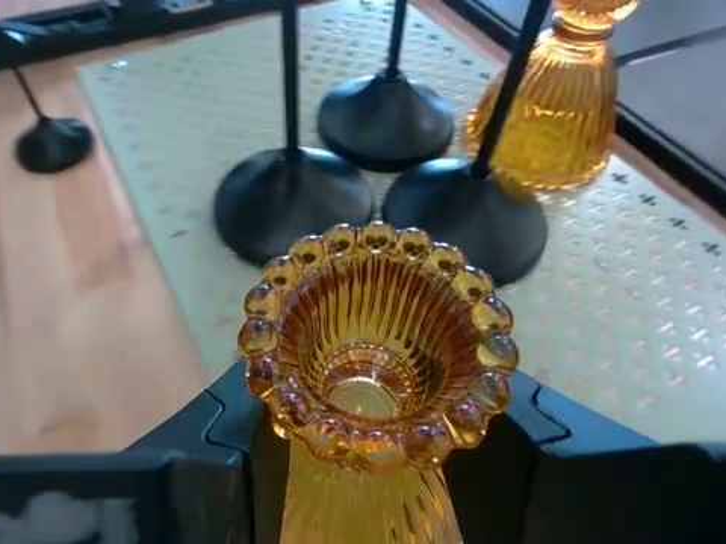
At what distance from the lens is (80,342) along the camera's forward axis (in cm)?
31.4

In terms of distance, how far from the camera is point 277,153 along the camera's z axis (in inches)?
8.15

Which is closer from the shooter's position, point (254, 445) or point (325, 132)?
point (254, 445)

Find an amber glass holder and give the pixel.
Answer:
[371,363]

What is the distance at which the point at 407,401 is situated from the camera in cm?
9.2

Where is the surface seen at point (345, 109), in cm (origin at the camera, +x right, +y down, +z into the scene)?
(-0.9, -7.7, 23.3)

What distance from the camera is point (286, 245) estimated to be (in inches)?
7.47

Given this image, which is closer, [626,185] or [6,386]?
[626,185]

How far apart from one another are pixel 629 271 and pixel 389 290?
15.9cm

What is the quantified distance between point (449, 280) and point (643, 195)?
7.71 inches

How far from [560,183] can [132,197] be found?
19.5 centimetres

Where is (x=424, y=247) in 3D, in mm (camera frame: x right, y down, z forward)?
(10, -4, 82)

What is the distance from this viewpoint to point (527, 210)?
202mm

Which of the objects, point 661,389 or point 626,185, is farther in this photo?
point 626,185

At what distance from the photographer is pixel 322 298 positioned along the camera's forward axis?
86mm

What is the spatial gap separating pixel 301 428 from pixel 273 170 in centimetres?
14.9

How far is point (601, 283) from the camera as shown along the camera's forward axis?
0.203 m

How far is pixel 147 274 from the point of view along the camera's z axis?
1.150 ft
